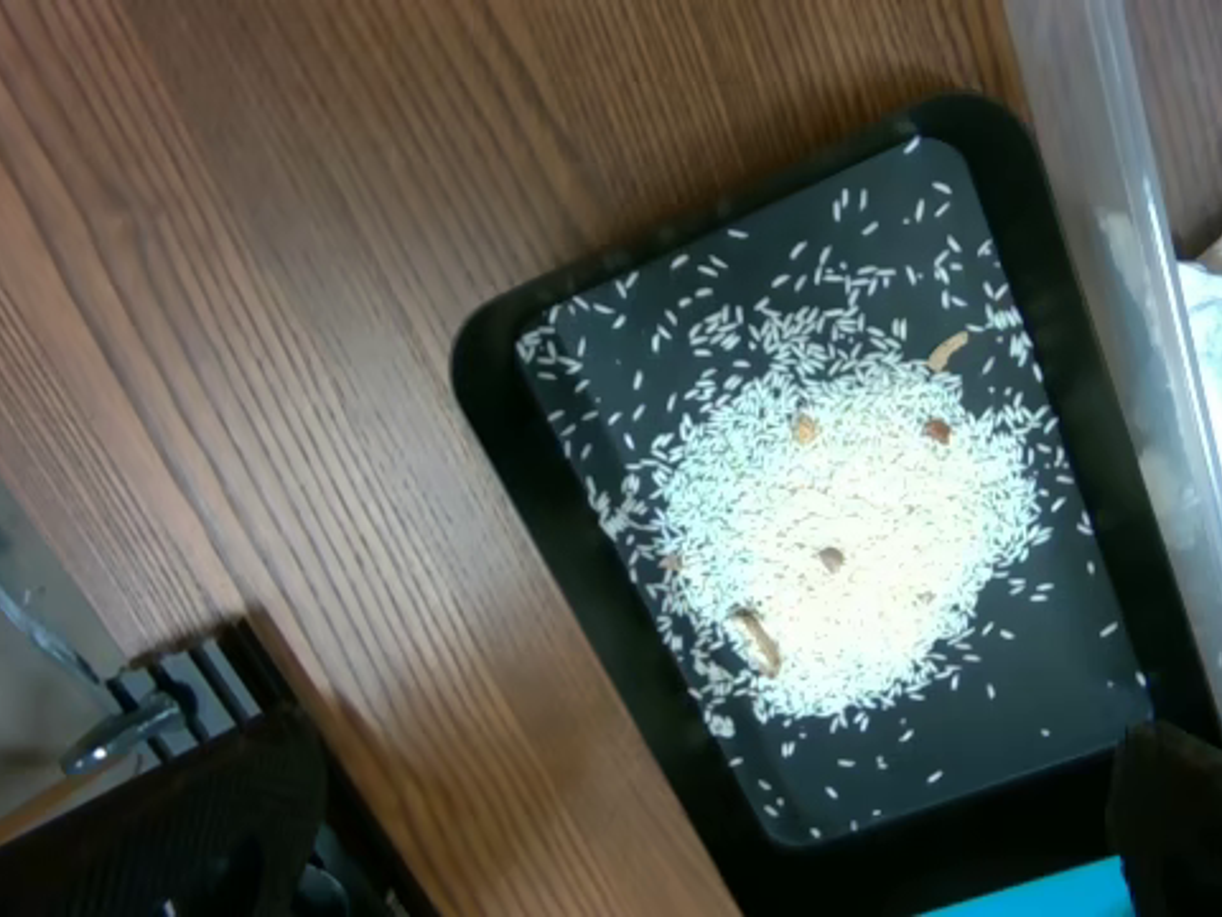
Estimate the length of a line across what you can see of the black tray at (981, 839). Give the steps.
True size ~ 20.8 cm
Edges: (607, 664), (1123, 428)
Size in the image = sqrt((1123 - 607)**2 + (664 - 428)**2) = 567 px
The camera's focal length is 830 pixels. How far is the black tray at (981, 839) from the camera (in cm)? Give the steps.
Depth = focal length * true size / size in the image = 830 * 20.8 / 567 = 30.4 cm
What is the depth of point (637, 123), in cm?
27.2
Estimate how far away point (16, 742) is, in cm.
134.1
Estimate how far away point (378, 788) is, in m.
0.362
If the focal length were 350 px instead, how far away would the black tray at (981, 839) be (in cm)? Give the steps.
Depth = focal length * true size / size in the image = 350 * 20.8 / 567 = 12.8 cm
